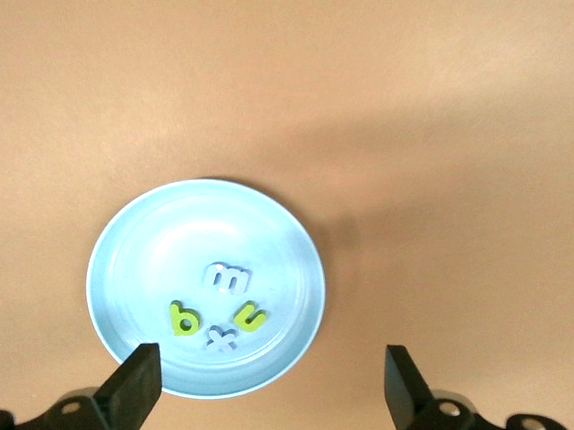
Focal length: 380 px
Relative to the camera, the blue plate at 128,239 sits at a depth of 32.5 cm.
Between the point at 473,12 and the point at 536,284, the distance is 26.1 cm.
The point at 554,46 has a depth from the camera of 32.3 cm.
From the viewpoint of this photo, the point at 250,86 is 31.7 cm away.
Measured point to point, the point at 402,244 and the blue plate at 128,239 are 24.4 cm apart.
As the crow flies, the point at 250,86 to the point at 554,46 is 26.5 cm.
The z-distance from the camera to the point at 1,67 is 30.5 cm.
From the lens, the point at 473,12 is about 31.4 cm away.
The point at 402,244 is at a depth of 35.0 cm.
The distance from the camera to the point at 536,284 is 36.6 cm.
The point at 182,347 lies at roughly 35.3 cm from the camera.
